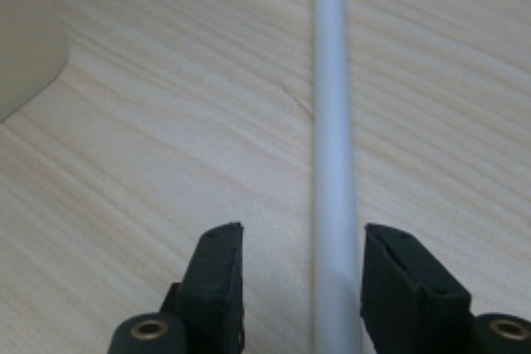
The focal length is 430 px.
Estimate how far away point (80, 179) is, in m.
0.14
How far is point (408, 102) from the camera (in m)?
0.16
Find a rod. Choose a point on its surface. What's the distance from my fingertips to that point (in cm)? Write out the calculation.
Where the fingertips would meet: pixel (299, 255), depth ~ 11.2 cm
Rod: pixel (335, 142), depth ~ 14.4 cm
Ahead = object depth - fingertip depth = 14.4 - 11.2 = 3.2 cm
Right of the fingertips ~ 1.4 cm
Down from the fingertips ~ -3.6 cm
Distance = sqrt(ahead**2 + right**2 + down**2) = sqrt(3.2**2 + 1.4**2 + (-3.6)**2) = 5.0 cm
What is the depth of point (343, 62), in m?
0.17
